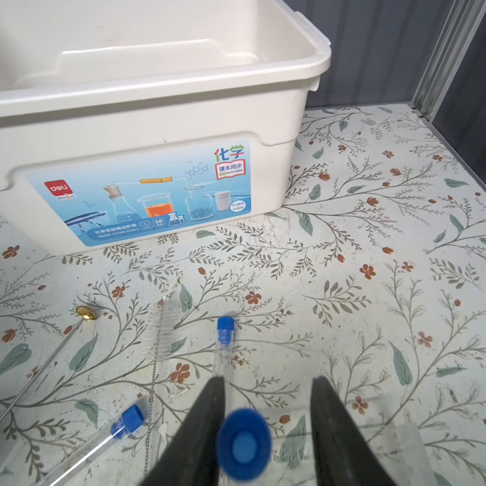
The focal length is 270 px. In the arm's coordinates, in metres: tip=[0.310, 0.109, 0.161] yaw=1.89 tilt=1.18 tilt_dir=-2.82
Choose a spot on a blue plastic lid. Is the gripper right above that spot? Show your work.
Blue plastic lid: pixel (244, 441)
Spot straight below the gripper: (266, 443)
Gap right in the image ~ -0.006 m
Gap up in the image ~ -0.015 m
Image right, in the arm's axes = (cos(yaw), sin(yaw)) = (cos(1.89), sin(1.89)) = (-0.314, 0.949)
Image up, in the arm's axes = (-sin(yaw), cos(yaw)) = (-0.949, -0.314)
Move = gap right * image right + gap up * image up = -0.006 * (-0.314, 0.949) + (-0.015) * (-0.949, -0.314) = (0.016, -0.001) m
Goal = tip + move = (0.310, 0.109) + (0.016, -0.001) = (0.326, 0.108) m
Length of the move = sqrt(0.016**2 + (-0.001)**2) = 0.016 m
Lined up (within 0.02 m)? 0.016 < 0.02, so yes
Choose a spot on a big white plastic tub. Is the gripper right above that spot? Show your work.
Big white plastic tub: pixel (62, 103)
Spot straight below the gripper: (266, 443)
Gap right in the image ~ -0.127 m
Gap up in the image ~ 0.148 m
Image right, in the arm's axes = (cos(yaw), sin(yaw)) = (cos(1.89), sin(1.89)) = (-0.314, 0.949)
Image up, in the arm's axes = (-sin(yaw), cos(yaw)) = (-0.949, -0.314)
Move = gap right * image right + gap up * image up = -0.127 * (-0.314, 0.949) + 0.148 * (-0.949, -0.314) = (-0.101, -0.167) m
Goal = tip + move = (0.310, 0.109) + (-0.101, -0.167) = (0.209, -0.058) m
Length of the move = sqrt((-0.101)**2 + (-0.167)**2) = 0.195 m
Lined up (within 0.02 m)? 0.195 >= 0.02, so no
